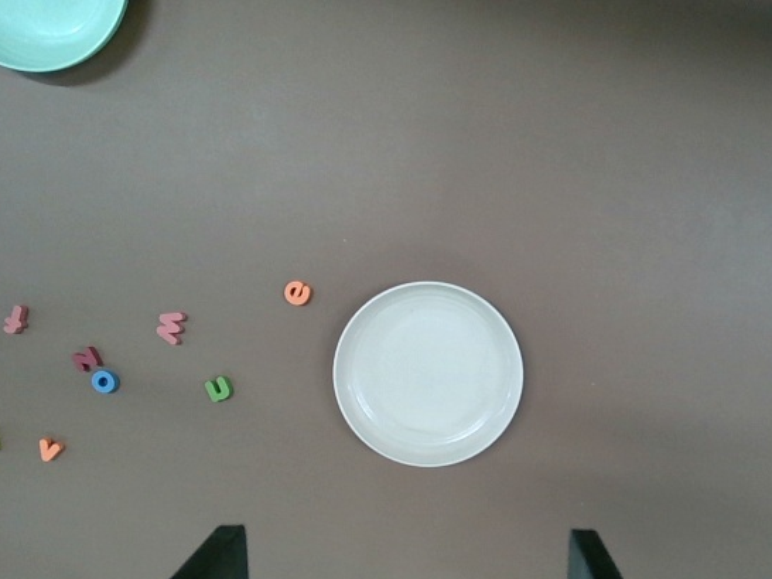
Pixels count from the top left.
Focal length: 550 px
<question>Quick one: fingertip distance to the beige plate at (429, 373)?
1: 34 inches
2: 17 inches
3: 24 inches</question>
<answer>2</answer>
